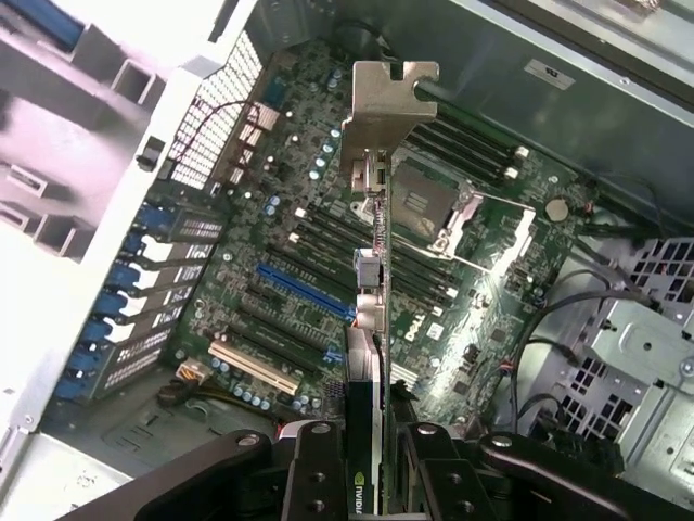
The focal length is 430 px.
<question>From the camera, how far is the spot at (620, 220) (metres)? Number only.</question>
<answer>0.395</answer>
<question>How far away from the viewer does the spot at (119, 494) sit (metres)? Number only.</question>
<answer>0.078</answer>
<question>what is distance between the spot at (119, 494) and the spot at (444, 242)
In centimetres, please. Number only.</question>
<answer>33.1</answer>
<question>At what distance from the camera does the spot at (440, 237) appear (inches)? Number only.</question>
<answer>14.9</answer>
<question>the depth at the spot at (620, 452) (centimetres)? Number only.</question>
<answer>30.4</answer>
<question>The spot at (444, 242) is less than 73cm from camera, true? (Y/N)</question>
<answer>Y</answer>
